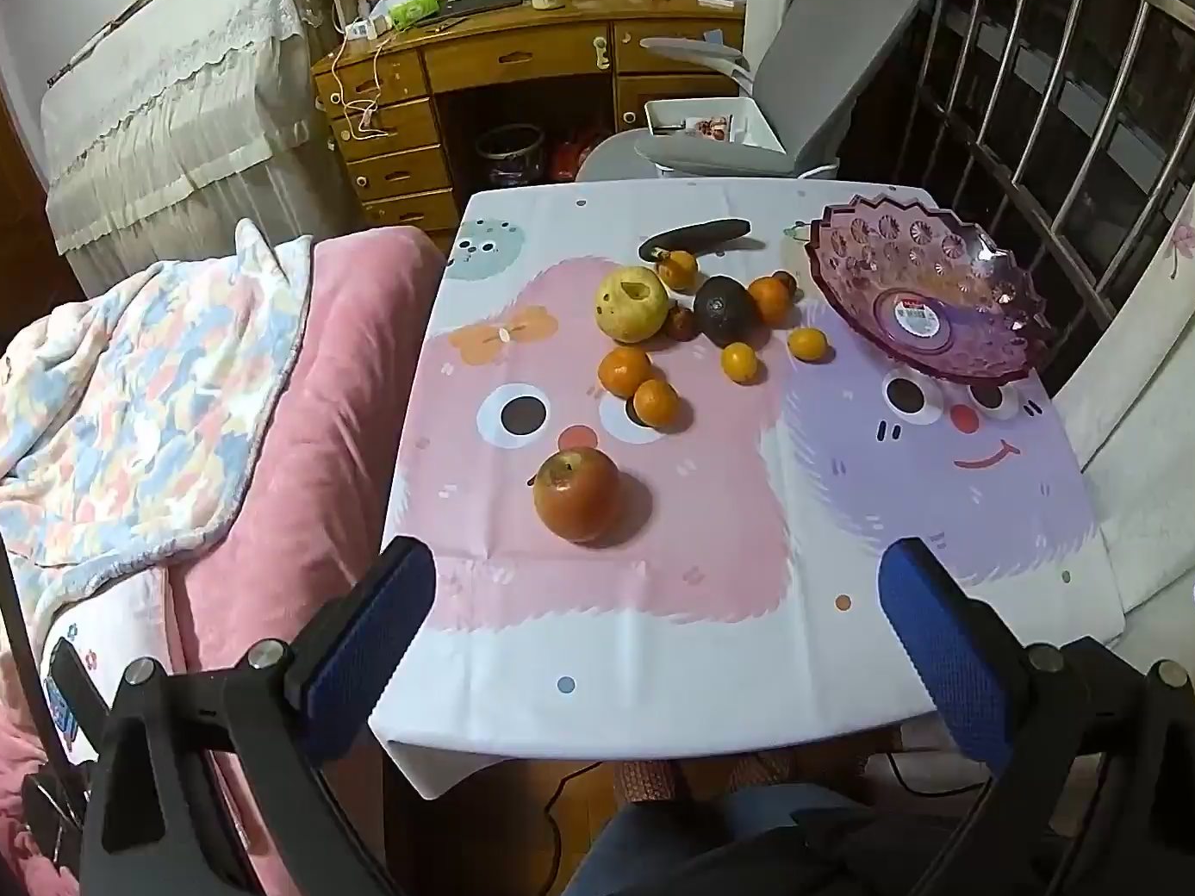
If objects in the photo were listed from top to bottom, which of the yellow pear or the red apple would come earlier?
The yellow pear

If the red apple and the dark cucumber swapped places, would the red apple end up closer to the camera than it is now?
No

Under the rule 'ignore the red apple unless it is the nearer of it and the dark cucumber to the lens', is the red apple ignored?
No

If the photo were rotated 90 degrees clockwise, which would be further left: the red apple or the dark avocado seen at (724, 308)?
The red apple

